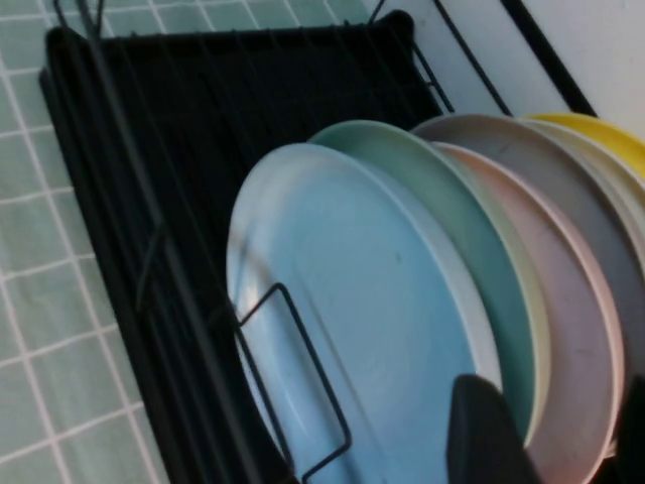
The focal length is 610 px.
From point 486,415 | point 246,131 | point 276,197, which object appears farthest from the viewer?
point 246,131

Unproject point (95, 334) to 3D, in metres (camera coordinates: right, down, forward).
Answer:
(-0.127, 0.050, 0.356)

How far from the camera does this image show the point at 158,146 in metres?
0.400

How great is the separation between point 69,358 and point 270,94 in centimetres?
22.6

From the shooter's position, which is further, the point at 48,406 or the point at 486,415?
the point at 48,406

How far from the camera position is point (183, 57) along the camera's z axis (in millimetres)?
437

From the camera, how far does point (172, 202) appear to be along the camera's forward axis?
1.268ft

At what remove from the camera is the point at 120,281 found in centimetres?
35.5

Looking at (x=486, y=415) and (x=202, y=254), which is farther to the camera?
(x=202, y=254)

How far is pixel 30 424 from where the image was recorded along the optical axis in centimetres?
32.3

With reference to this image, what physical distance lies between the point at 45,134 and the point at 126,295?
133 millimetres

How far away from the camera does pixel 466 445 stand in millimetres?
86

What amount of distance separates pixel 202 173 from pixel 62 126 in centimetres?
9.1

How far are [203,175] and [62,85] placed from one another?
10.3cm

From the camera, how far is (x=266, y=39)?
46.1cm

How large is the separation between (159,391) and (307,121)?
0.216 m

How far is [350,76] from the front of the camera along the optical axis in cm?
47.1

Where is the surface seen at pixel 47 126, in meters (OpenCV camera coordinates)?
(-0.176, -0.081, 0.406)

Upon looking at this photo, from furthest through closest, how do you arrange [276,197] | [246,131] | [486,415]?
[246,131] > [276,197] > [486,415]

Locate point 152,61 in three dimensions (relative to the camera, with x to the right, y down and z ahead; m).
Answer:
(-0.113, -0.132, 0.429)

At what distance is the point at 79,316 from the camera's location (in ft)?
1.172

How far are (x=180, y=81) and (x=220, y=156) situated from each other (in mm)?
62

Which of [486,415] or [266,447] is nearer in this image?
[486,415]
